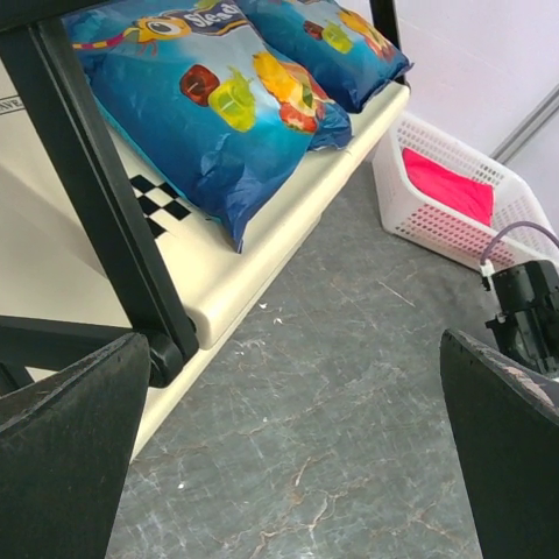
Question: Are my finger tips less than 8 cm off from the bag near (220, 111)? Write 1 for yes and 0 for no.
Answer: 0

